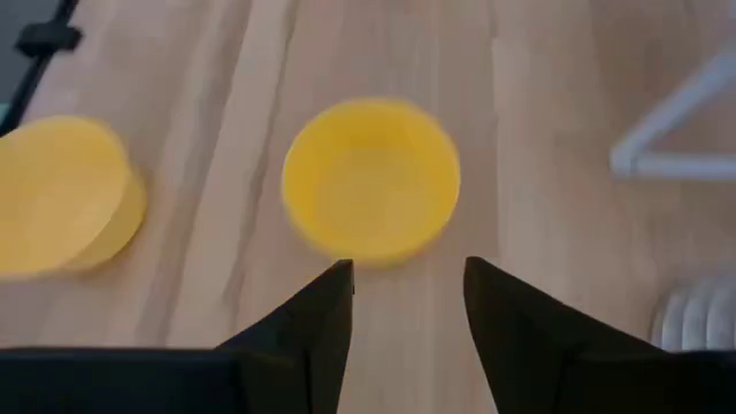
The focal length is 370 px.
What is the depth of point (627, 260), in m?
0.270
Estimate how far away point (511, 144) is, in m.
0.306
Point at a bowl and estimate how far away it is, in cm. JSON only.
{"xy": [370, 178], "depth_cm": 29.5}
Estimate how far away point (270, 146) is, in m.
0.314
